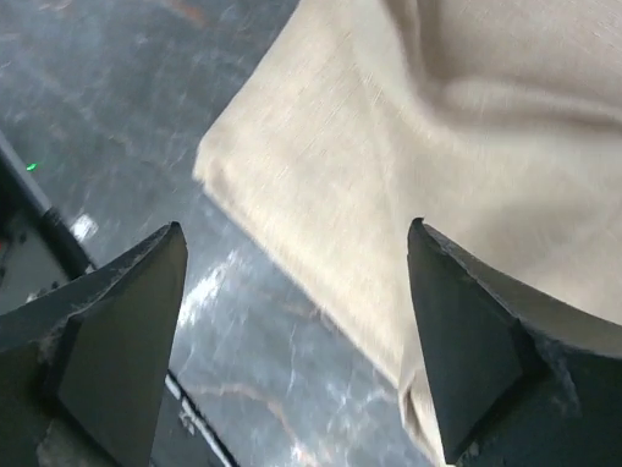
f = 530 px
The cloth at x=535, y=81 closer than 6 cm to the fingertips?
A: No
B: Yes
A
